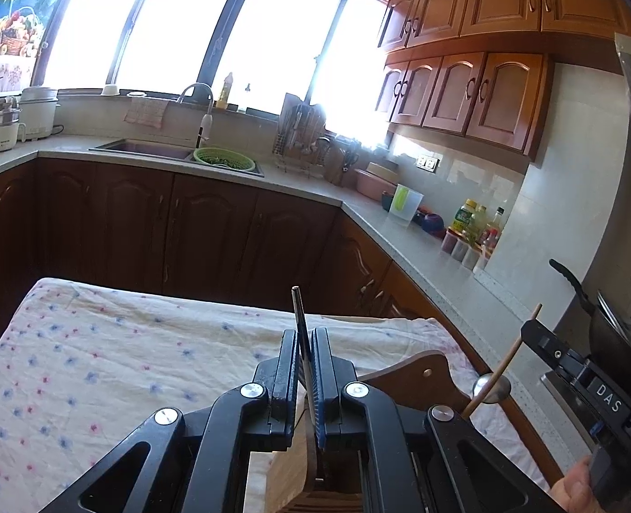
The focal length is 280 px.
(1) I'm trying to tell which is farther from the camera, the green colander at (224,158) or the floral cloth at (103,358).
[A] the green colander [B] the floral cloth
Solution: A
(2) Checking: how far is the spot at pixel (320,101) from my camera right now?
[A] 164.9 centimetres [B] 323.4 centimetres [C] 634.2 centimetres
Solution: A
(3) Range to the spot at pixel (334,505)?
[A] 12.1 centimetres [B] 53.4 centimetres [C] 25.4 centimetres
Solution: A
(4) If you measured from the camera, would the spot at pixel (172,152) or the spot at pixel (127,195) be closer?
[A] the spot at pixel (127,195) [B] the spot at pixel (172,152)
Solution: A
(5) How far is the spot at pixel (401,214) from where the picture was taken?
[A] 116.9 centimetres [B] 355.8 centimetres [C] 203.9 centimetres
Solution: A
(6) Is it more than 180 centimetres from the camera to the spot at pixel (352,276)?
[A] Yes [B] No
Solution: B
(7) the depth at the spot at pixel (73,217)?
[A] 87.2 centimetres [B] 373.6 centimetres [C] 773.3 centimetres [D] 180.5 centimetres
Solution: A
